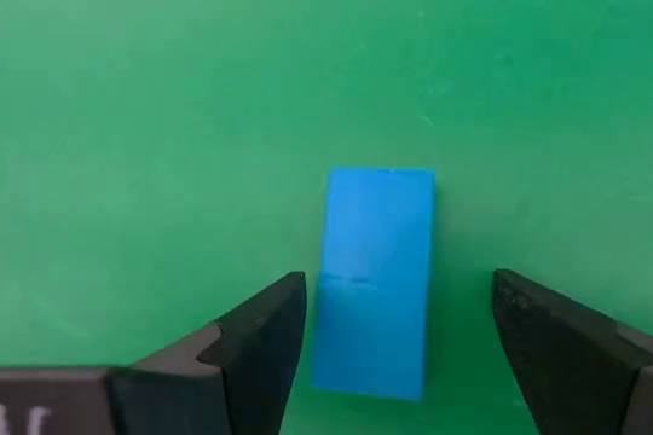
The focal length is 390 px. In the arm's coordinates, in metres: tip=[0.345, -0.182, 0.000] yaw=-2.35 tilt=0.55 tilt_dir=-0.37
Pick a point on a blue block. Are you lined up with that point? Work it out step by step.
Blue block: at (374, 280)
Spot straight below the gripper: (397, 286)
Gap right in the picture ≈ -0.005 m
Gap up in the picture ≈ 0.002 m
Picture right, in the arm's axes = (cos(yaw), sin(yaw)) = (cos(-2.35), sin(-2.35)) = (-0.703, -0.711)
Picture up, in the arm's axes = (-sin(yaw), cos(yaw)) = (0.711, -0.703)
Move = gap right * picture right + gap up * picture up = -0.005 * (-0.703, -0.711) + 0.002 * (0.711, -0.703) = (0.005, 0.002) m
Target = tip + move = (0.345, -0.182) + (0.005, 0.002) = (0.350, -0.180) m
Length of the move = sqrt(0.005^2 + 0.002^2) = 0.005 m
Lined up (within 0.02 m)? 0.005 < 0.02, so yes
